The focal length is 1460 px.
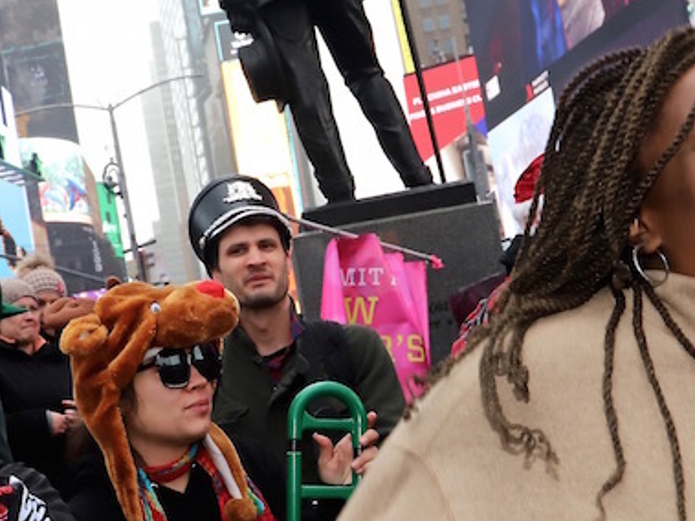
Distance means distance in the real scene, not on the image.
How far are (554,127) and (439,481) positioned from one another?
23.4 inches

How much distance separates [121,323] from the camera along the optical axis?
3286mm

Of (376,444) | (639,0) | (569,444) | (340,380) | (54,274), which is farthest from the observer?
(639,0)

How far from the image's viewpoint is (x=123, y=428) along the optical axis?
3.23 m

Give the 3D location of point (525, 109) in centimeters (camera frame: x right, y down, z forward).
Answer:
(694, -586, 5711)

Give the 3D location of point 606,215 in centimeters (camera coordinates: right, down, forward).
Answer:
(34, -6, 193)

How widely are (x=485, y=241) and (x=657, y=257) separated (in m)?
5.88

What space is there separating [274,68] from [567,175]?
630 centimetres

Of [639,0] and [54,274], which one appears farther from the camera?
[639,0]

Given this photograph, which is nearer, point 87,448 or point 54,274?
point 87,448

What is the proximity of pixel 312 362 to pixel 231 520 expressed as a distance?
131cm

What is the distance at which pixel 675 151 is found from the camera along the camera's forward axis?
75.0 inches

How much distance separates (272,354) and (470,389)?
2.84 metres

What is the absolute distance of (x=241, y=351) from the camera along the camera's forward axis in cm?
464

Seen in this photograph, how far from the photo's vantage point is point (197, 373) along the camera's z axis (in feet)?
11.0

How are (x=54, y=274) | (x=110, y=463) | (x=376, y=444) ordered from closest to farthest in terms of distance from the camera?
(x=110, y=463) < (x=376, y=444) < (x=54, y=274)

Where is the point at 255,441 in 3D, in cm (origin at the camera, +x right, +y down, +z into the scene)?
(-26, 52, 417)

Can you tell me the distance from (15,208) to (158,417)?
62634mm

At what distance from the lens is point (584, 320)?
188 cm

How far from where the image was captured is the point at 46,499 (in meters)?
2.89

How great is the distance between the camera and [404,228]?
304 inches

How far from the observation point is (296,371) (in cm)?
448

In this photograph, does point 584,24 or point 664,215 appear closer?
point 664,215
